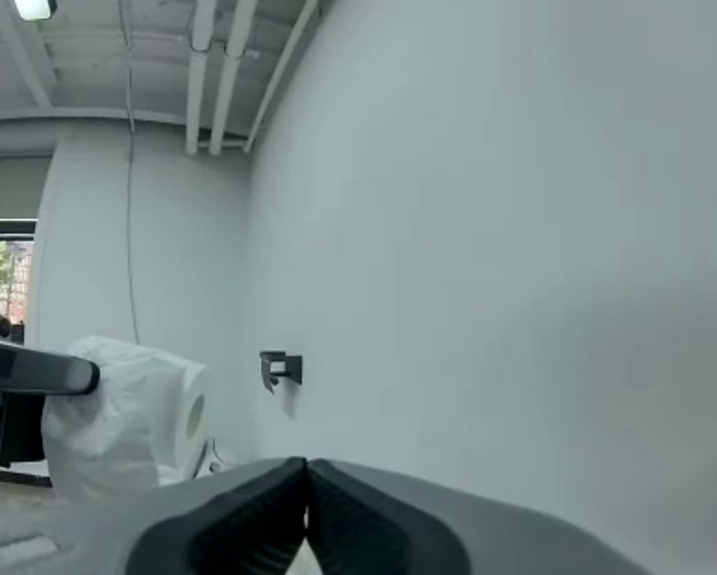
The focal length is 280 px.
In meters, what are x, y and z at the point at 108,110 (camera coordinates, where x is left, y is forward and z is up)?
(1.853, 1.489, 1.496)

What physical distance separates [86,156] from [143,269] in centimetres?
114.5

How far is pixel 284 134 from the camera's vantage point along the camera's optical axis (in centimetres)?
141.7

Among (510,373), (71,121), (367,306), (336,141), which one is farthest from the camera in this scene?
(71,121)

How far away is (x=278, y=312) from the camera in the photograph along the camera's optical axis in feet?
3.84

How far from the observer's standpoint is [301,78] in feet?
4.23

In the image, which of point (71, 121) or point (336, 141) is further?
point (71, 121)

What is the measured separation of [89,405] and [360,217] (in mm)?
669

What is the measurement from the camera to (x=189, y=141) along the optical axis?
1797mm

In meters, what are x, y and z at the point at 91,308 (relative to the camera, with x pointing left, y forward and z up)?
(1.795, 1.368, -0.099)

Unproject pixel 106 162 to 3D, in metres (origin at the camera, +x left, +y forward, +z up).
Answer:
(1.910, 1.587, 1.078)

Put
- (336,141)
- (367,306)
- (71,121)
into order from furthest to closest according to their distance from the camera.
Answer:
(71,121) > (336,141) > (367,306)

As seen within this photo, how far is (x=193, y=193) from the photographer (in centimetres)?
192.4

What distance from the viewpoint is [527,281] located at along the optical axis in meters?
0.35

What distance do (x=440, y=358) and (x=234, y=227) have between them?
2017 mm

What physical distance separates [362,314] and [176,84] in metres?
2.38

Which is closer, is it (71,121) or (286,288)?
(286,288)

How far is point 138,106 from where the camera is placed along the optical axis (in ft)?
5.33

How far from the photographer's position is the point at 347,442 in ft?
2.06

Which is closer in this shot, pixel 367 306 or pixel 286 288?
pixel 367 306

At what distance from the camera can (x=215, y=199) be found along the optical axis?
2008mm

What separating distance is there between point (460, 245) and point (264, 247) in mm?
1272

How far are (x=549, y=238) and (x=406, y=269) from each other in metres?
0.27
